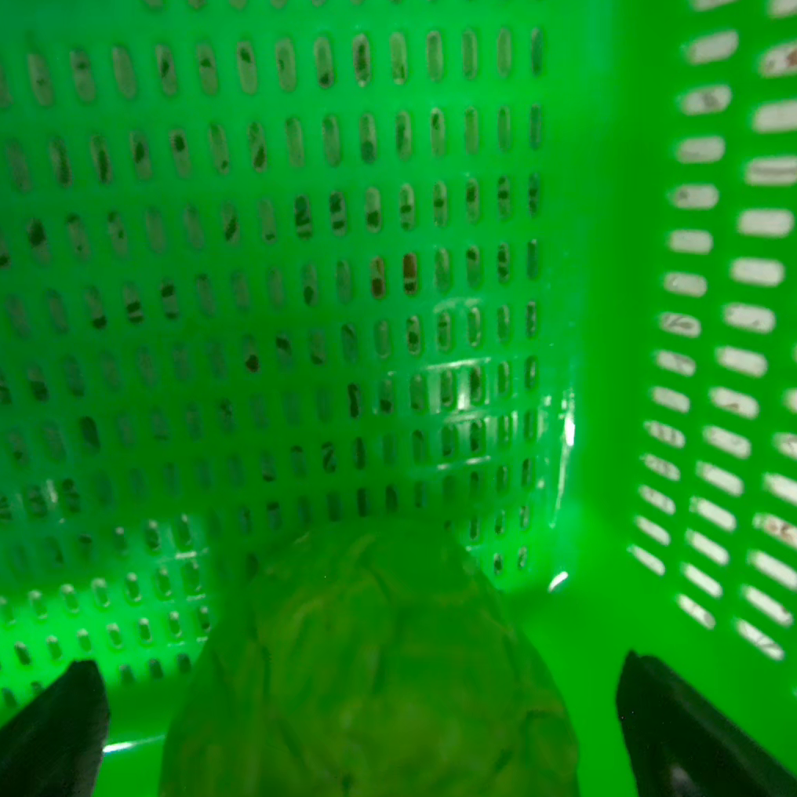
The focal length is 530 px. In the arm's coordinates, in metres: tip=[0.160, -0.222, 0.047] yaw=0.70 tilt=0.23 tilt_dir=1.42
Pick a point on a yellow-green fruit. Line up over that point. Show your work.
Yellow-green fruit: pixel (370, 731)
Spot straight below the gripper: (334, 573)
Error right in the picture ≈ -0.002 m
Error up in the picture ≈ 0.015 m (measured parallel to the ground, though from here the point appears below the landing spot)
Picture right, in the arm's axes = (cos(yaw), sin(yaw)) = (cos(0.70), sin(0.70)) = (0.765, 0.644)
Picture up, in the arm's axes = (-sin(yaw), cos(yaw)) = (-0.644, 0.765)
Move = error right × picture right + error up × picture up = -0.002 × (0.765, 0.644) + 0.015 × (-0.644, 0.765) = (-0.011, 0.010) m
Target = tip + move = (0.160, -0.222) + (-0.011, 0.010) = (0.149, -0.212) m
Distance to move = √((-0.011)² + 0.010²) = 0.015 m
Already lined up (within 0.02 m)? 0.015 < 0.02, so yes
